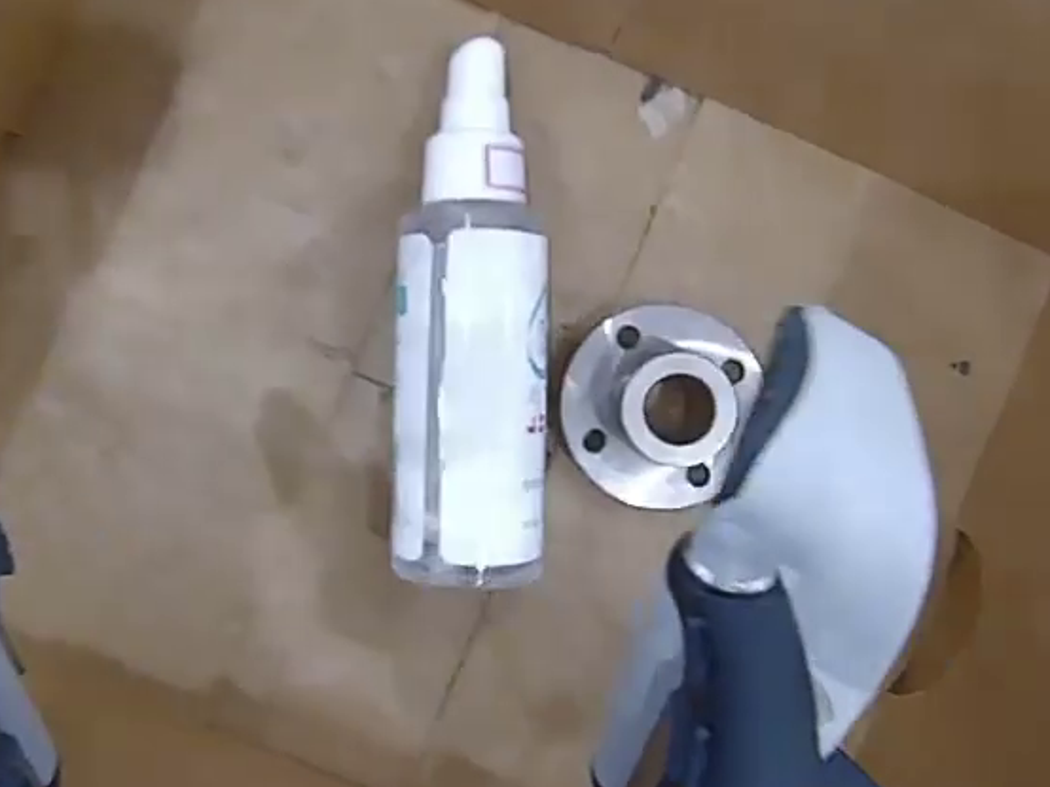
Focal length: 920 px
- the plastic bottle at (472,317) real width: 4 cm.
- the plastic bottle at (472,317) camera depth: 22 cm.
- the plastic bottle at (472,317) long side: 14 cm.
